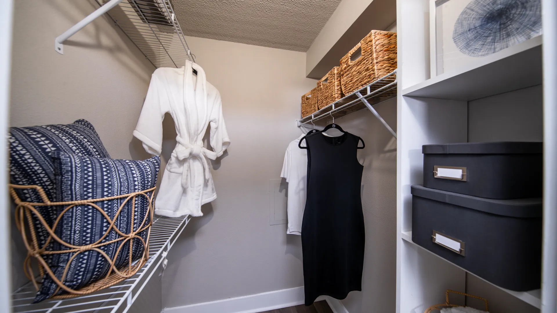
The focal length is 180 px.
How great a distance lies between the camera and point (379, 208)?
1.16m

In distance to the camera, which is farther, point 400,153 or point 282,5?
point 282,5

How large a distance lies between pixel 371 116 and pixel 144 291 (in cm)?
190

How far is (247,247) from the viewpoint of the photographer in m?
1.63

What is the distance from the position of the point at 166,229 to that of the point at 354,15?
1.67 m

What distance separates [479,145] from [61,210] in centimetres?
102

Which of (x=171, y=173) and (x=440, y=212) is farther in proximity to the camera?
(x=171, y=173)

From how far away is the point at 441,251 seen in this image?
1.66 feet

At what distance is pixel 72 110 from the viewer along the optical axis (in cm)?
65

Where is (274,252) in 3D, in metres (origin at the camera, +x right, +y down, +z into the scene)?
(-0.04, 0.92, 1.68)

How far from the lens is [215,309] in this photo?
5.06ft

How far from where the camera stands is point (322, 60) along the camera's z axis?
1.47 m

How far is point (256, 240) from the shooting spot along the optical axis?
165 cm

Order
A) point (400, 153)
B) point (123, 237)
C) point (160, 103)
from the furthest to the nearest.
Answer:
point (160, 103) > point (400, 153) > point (123, 237)

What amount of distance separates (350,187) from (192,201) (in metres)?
0.99

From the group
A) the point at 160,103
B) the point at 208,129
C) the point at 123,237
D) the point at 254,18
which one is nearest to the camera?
the point at 123,237

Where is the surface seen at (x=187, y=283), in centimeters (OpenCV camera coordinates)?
(-79, 111, 153)

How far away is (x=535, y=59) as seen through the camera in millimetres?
392

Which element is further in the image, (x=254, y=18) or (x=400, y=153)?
(x=254, y=18)

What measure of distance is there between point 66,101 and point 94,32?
373 mm

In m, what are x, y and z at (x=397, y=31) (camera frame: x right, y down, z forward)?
(0.44, -0.47, 0.65)

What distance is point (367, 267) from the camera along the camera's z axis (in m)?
1.25

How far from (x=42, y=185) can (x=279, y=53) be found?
177 cm
